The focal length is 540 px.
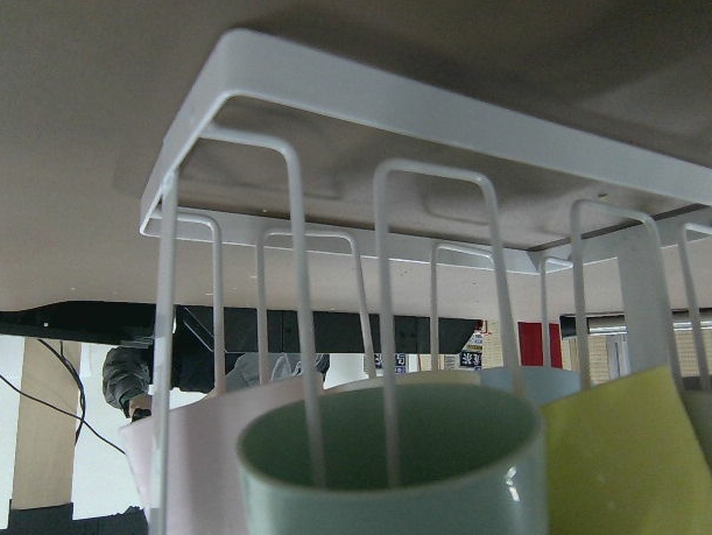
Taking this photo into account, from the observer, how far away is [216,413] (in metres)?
0.171

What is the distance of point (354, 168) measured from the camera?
0.189 metres

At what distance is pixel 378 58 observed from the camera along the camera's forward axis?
124 mm

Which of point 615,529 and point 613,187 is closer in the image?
point 615,529

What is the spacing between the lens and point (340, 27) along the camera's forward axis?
0.112 m

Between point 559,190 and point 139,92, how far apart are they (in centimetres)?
15.7

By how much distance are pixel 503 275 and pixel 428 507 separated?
0.086 meters

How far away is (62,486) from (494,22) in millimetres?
1121

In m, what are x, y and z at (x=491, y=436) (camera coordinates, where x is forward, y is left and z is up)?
(0.148, -0.037, -0.046)

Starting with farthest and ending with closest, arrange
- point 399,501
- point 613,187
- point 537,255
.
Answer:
1. point 537,255
2. point 613,187
3. point 399,501

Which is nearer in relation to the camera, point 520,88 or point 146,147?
point 520,88

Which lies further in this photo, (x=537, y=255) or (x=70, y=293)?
(x=70, y=293)

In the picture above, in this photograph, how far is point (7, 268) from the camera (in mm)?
339

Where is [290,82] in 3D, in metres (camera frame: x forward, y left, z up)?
(0.114, 0.014, 0.039)

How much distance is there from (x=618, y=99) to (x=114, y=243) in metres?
0.246

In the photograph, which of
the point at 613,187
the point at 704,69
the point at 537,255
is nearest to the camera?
the point at 704,69

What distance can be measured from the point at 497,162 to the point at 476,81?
2.05 inches

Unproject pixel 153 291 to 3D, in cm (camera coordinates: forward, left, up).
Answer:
(45.1, 16.9, -2.0)

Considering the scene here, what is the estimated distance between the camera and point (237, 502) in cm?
16.8

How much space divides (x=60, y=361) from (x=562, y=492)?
1050mm

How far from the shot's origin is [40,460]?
3.165ft

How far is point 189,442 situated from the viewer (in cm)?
17.0

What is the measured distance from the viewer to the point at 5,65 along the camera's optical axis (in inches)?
4.90
